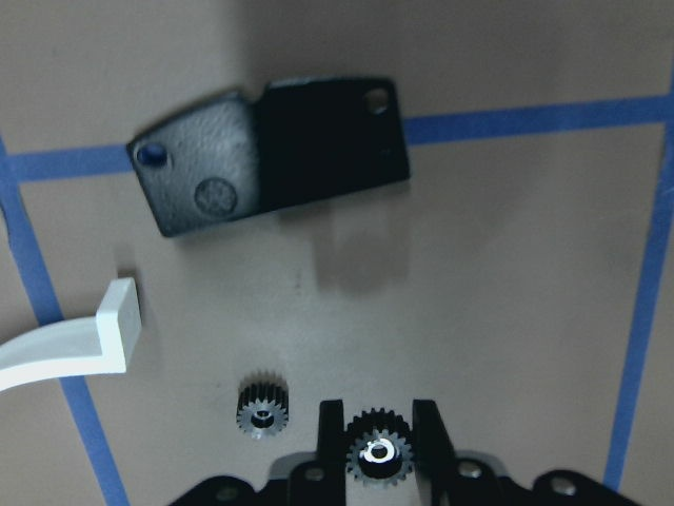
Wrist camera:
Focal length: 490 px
How wide do my fingers need to spread to hold the black plate?
Answer: Approximately 3.7 cm.
How long is the black plate, measured along its longest visible side?
Answer: Approximately 8.7 cm.
Estimate the distance from the camera to the small gear.
Answer: Approximately 15.6 cm.
What's the distance to the black plate from the camera position?
Answer: Approximately 15.7 cm.
